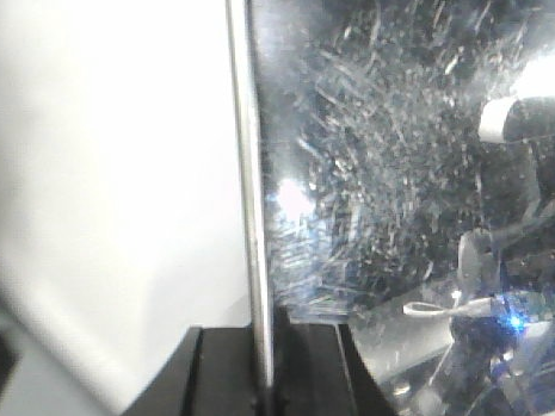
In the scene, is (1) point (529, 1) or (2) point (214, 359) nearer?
(2) point (214, 359)

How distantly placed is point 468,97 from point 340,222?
0.055m

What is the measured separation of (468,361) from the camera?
19.9 centimetres

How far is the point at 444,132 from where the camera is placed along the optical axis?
179 millimetres

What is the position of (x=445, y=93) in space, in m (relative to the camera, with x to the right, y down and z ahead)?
(0.050, -0.034, 0.178)

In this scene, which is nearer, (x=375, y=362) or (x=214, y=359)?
(x=214, y=359)

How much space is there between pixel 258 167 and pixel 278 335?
8.2 centimetres

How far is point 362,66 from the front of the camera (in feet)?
0.553

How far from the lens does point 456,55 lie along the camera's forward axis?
178 millimetres

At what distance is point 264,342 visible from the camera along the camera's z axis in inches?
4.07

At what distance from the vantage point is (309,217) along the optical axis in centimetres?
17.3

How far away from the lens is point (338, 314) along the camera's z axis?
19.0 cm

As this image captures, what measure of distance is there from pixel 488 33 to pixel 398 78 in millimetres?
33

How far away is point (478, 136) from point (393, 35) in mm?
43

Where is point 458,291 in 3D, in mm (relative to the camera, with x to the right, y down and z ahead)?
(58, 27, 192)

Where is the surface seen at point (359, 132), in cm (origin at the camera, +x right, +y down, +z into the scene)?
(2.4, -2.2, 17.0)

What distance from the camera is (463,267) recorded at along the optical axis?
7.66 inches

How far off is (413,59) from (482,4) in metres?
0.027

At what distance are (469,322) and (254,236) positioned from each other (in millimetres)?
83

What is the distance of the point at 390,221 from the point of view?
7.13 inches
